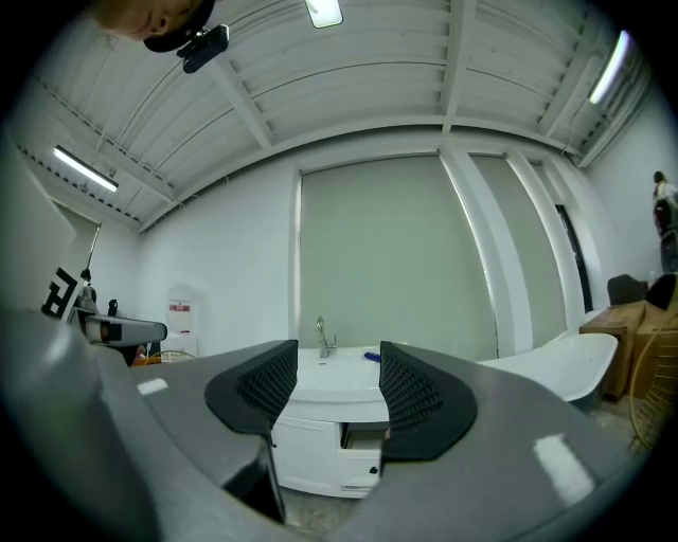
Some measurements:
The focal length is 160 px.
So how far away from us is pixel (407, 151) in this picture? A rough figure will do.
1.4 meters.

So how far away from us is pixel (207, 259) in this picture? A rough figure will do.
1.4 meters.

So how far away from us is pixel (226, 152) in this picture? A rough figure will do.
1.4 meters.

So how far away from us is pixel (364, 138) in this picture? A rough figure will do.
1.4 meters.

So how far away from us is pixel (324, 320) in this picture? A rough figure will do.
1.1 meters.

